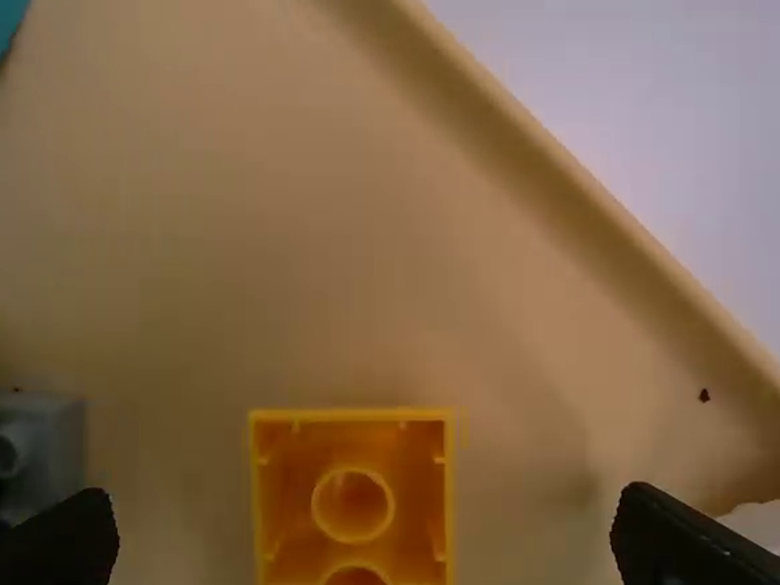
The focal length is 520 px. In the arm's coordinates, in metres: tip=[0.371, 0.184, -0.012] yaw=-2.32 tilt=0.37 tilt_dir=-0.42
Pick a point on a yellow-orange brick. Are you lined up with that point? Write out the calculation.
Yellow-orange brick: pixel (353, 522)
Going straight down, the gripper lands at: (366, 514)
Error right in the image ≈ -0.002 m
Error up in the image ≈ 0.001 m
Image right, in the arm's axes = (cos(yaw), sin(yaw)) = (cos(-2.32), sin(-2.32)) = (-0.681, -0.732)
Image up, in the arm's axes = (-sin(yaw), cos(yaw)) = (0.732, -0.681)
Move = error right × image right + error up × image up = -0.002 × (-0.681, -0.732) + 0.001 × (0.732, -0.681) = (0.002, 0.001) m
Target = tip + move = (0.371, 0.184) + (0.002, 0.001) = (0.373, 0.185) m
Distance to move = √(0.002² + 0.001²) = 0.002 m
Lined up (within 0.02 m)? 0.002 < 0.02, so yes
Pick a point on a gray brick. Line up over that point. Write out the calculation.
Gray brick: pixel (31, 461)
Going straight down, the gripper lands at: (366, 514)
Error right in the image ≈ -0.067 m
Error up in the image ≈ 0.007 m
Image right, in the arm's axes = (cos(yaw), sin(yaw)) = (cos(-2.32), sin(-2.32)) = (-0.681, -0.732)
Image up, in the arm's axes = (-sin(yaw), cos(yaw)) = (0.732, -0.681)
Move = error right × image right + error up × image up = -0.067 × (-0.681, -0.732) + 0.007 × (0.732, -0.681) = (0.051, 0.044) m
Target = tip + move = (0.371, 0.184) + (0.051, 0.044) = (0.422, 0.228) m
Distance to move = √(0.051² + 0.044²) = 0.067 m
Lined up before the move (within 0.02 m)? 0.067 ≥ 0.02, so no
